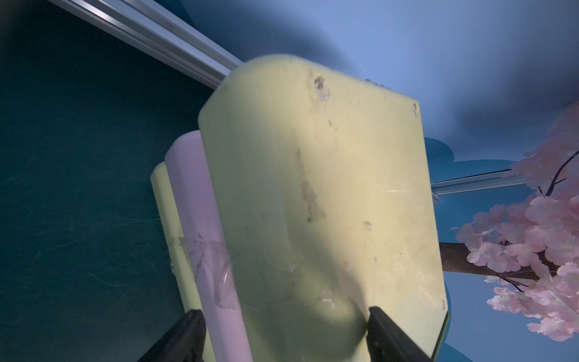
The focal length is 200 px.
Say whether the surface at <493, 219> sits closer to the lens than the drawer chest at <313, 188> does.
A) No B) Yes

A

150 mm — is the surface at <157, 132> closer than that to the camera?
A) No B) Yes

A

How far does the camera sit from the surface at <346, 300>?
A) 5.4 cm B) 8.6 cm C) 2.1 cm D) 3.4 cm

B

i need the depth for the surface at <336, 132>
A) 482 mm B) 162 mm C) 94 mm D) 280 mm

C

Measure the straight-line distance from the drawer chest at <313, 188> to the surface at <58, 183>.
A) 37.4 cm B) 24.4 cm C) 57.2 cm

B

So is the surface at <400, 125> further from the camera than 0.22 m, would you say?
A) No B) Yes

A

